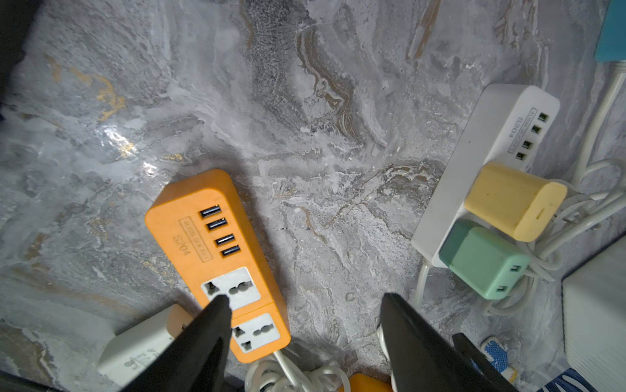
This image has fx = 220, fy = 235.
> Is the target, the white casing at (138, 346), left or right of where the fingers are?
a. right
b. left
b.
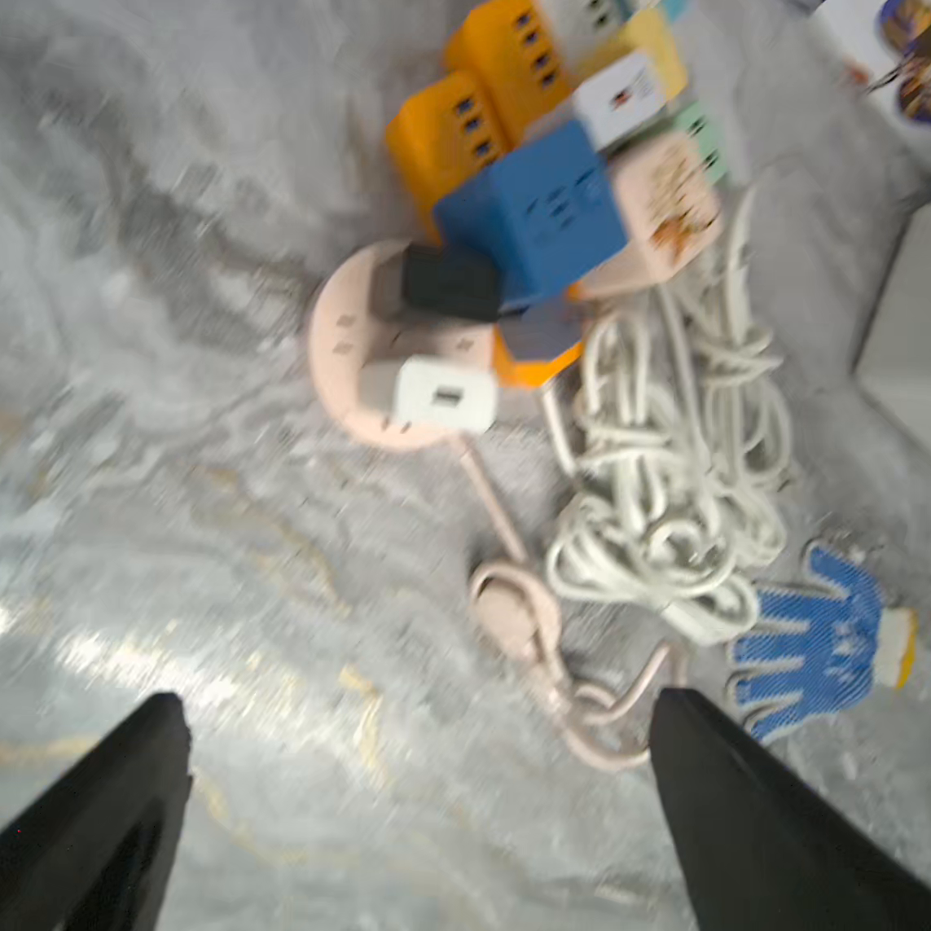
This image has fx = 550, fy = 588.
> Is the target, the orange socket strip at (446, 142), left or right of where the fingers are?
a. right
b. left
a.
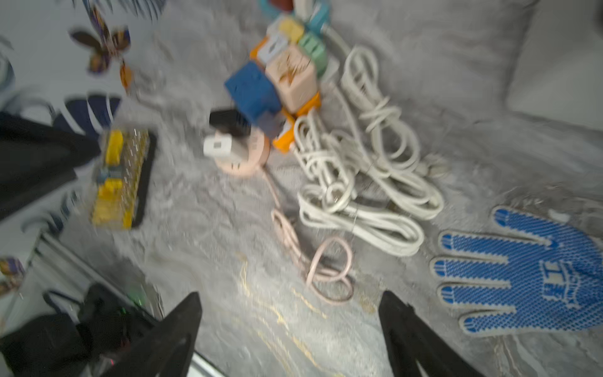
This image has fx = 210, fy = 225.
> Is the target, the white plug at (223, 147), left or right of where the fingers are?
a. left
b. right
a.
